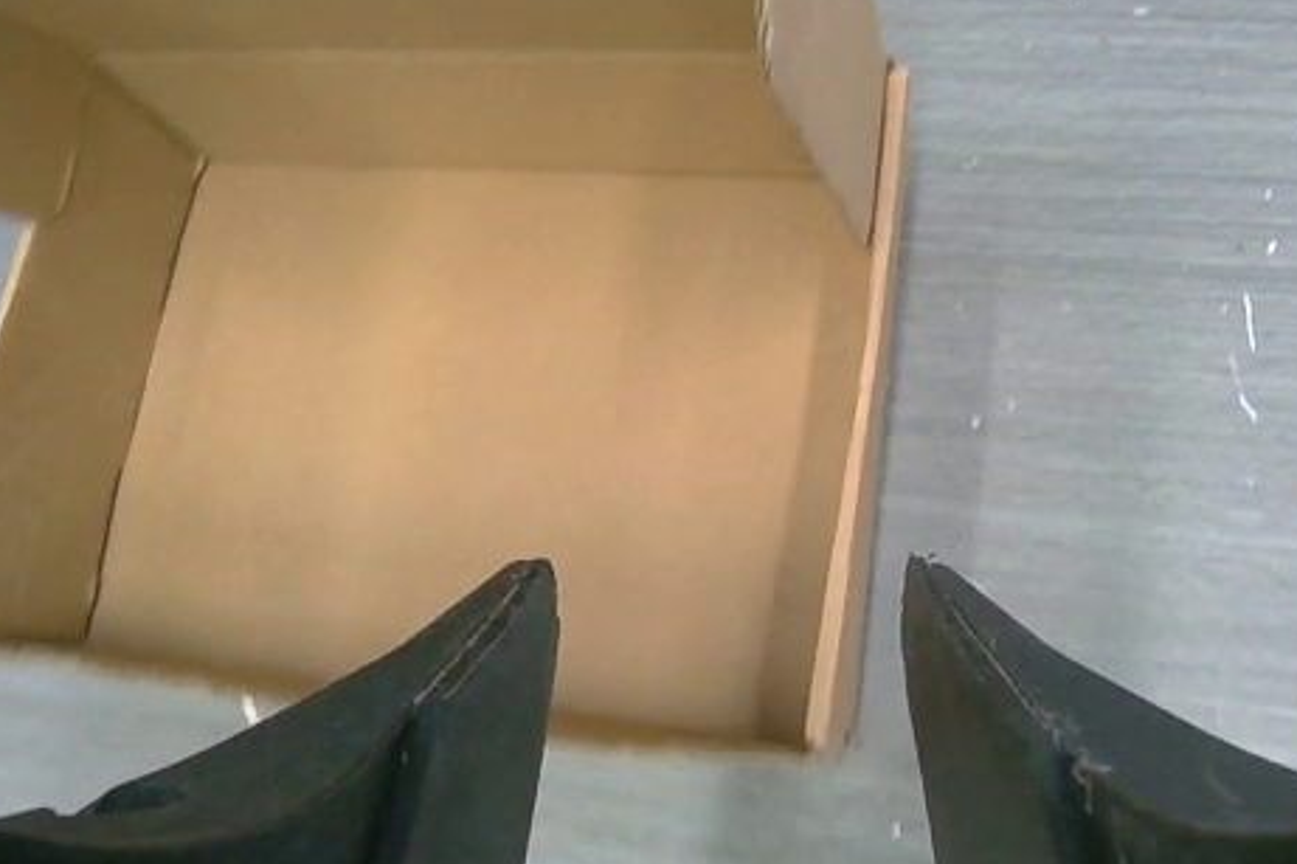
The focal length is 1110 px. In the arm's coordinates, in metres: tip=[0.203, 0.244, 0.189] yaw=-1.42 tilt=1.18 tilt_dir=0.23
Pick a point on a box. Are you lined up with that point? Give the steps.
Box: pixel (434, 113)
Where the gripper would land if lowered vertically: (819, 669)
Error right in the picture ≈ -0.121 m
Error up in the picture ≈ 0.176 m
Picture right, in the arm's axes = (cos(yaw), sin(yaw)) = (cos(-1.42), sin(-1.42)) = (0.150, -0.989)
Picture up, in the arm's axes = (-sin(yaw), cos(yaw)) = (0.989, 0.150)
Move = error right × picture right + error up × picture up = -0.121 × (0.150, -0.989) + 0.176 × (0.989, 0.150) = (0.156, 0.146) m
Target = tip + move = (0.203, 0.244) + (0.156, 0.146) = (0.359, 0.390) m
Distance to move = √(0.156² + 0.146²) = 0.214 m
Lined up (within 0.02 m)? 0.214 ≥ 0.02, so no
